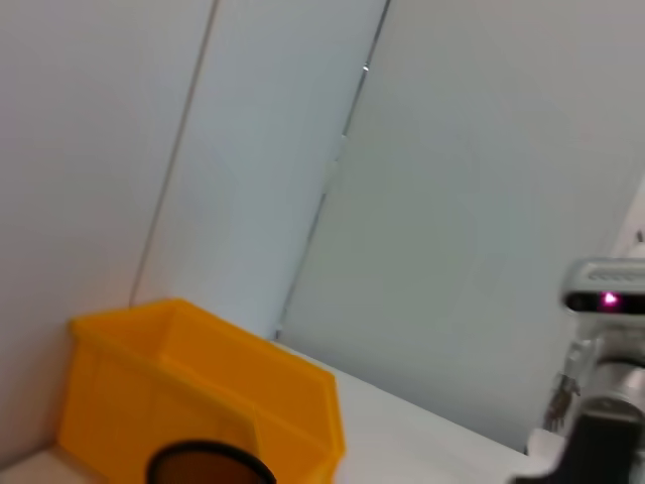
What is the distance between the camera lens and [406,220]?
0.858m

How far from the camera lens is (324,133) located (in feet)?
2.646

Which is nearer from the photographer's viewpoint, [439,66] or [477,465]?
[477,465]

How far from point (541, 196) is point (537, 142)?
2.72 inches

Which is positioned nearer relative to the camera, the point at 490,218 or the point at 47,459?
the point at 47,459

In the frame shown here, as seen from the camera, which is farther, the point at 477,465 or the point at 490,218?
the point at 490,218

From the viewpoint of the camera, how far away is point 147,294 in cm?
58.0

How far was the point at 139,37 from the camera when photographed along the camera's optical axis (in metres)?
0.440

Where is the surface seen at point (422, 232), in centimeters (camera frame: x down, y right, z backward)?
(-1.7, 14.9, -85.3)

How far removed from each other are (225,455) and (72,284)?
0.182 meters

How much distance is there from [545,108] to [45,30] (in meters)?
0.619

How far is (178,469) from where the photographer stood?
404 mm

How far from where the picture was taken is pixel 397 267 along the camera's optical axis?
2.854ft

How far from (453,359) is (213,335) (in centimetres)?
40.4

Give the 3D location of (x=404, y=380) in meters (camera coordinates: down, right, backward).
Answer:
(0.196, 0.128, -0.885)

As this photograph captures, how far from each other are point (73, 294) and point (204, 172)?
0.170 m

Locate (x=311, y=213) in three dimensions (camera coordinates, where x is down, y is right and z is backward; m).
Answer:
(-0.045, -0.005, -0.875)

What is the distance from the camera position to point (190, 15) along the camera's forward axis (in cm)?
48.0

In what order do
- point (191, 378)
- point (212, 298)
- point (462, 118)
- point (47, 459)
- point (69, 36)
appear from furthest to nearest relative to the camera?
point (462, 118)
point (212, 298)
point (191, 378)
point (47, 459)
point (69, 36)

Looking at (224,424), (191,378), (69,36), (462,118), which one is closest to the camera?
(69,36)

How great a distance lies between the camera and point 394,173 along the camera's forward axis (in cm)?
85.7

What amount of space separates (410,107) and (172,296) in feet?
1.394

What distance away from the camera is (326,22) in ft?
2.273
